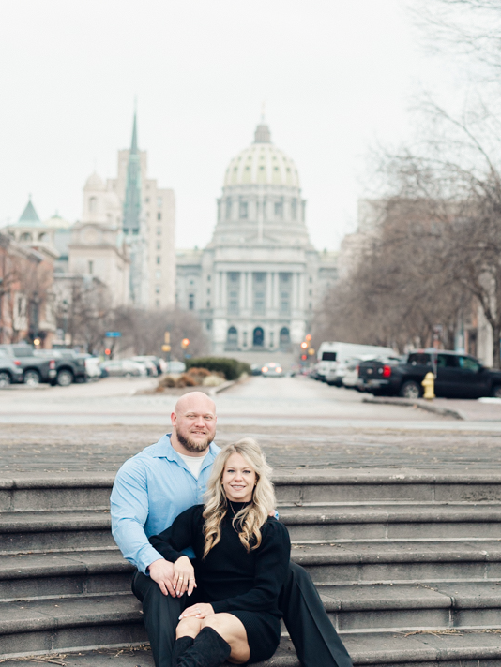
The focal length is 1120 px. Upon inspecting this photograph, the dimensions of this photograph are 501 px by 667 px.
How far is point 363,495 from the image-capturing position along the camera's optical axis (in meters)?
8.37

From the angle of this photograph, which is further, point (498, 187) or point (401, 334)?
point (401, 334)

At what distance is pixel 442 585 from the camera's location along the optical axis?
7264 mm

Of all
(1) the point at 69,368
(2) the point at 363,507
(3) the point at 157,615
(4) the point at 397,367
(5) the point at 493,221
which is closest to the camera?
(3) the point at 157,615

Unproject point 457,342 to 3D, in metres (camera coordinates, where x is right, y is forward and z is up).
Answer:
(13.38, 72.60, -0.57)

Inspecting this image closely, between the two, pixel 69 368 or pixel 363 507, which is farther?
pixel 69 368

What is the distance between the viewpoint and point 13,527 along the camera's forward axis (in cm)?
698

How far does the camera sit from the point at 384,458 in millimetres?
10642

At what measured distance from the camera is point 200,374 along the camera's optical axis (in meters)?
51.9

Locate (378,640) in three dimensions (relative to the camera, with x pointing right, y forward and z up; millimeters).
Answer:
(753, 6678, -1801)

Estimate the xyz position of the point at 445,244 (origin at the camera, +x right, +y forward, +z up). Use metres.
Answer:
(5.92, 33.98, 2.69)

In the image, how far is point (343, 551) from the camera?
737 centimetres

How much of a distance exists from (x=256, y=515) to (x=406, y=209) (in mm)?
31059

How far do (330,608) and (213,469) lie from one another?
1284mm

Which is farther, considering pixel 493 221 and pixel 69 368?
pixel 69 368

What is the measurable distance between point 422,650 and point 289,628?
851mm

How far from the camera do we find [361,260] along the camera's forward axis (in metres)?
48.9

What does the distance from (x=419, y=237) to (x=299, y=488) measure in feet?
95.1

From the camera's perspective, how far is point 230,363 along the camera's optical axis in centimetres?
6417

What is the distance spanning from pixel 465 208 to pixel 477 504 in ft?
84.3

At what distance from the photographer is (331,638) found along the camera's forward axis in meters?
6.10

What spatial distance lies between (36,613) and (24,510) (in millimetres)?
1349

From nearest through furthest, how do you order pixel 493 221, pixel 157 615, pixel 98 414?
pixel 157 615, pixel 98 414, pixel 493 221
